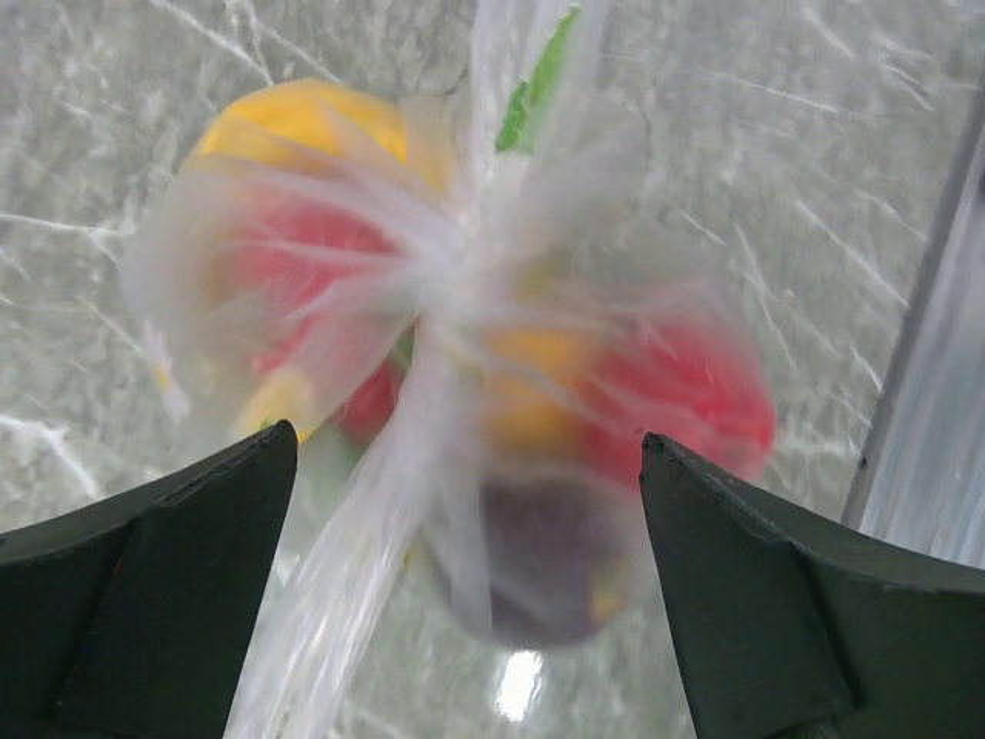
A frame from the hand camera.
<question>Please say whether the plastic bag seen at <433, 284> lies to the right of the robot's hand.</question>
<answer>No.</answer>
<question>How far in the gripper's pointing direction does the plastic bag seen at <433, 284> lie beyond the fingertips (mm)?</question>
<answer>78 mm.</answer>
